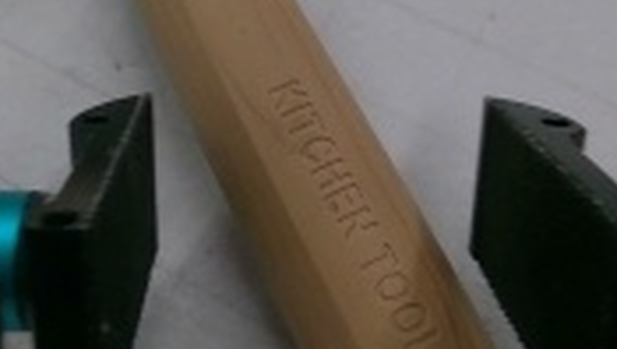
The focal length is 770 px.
The distance from the camera to the surface at <234, 47> is 4.1 inches.
From where the picture was taken, the wooden handle seen at <326, 209> is about 3.8 inches away.
From the viewpoint of this photo, the surface at <516, 241> is 3.5 inches away.
Between the surface at <453, 114> and the surface at <33, 276>, the object deeper in the scene is the surface at <453, 114>.
In camera coordinates, the surface at <44, 103> has a depth of 4.6 inches.
Along the camera's viewing axis, the surface at <537, 262> is 3.3 inches out.
Going straight from the surface at <516, 241> to the wooden handle seen at <326, 209> covers 0.9 inches.
